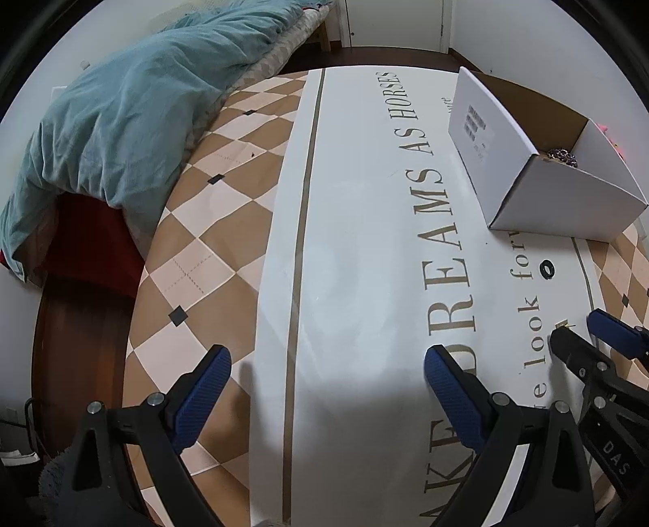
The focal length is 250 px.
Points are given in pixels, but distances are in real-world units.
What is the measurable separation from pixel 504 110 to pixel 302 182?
5.85 inches

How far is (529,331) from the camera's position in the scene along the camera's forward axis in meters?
0.110

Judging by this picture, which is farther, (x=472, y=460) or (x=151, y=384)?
(x=151, y=384)

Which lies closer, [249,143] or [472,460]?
[472,460]

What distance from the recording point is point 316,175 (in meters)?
0.174

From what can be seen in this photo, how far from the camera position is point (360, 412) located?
0.109 meters

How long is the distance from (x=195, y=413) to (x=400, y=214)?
0.153 meters

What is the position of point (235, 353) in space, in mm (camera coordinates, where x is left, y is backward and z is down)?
(51, -129, 44)

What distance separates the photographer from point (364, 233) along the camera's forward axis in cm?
14.9

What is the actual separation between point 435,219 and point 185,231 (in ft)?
0.594

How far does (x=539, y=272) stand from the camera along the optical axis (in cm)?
12.3

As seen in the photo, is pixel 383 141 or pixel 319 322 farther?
pixel 383 141

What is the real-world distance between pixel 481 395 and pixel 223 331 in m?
0.133

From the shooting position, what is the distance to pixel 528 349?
106mm

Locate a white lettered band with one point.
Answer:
[365,243]

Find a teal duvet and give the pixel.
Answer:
(122, 122)

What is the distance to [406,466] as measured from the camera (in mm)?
93

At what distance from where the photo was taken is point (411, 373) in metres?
0.114

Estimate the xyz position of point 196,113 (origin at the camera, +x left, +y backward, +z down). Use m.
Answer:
(0.152, -0.215, -0.189)
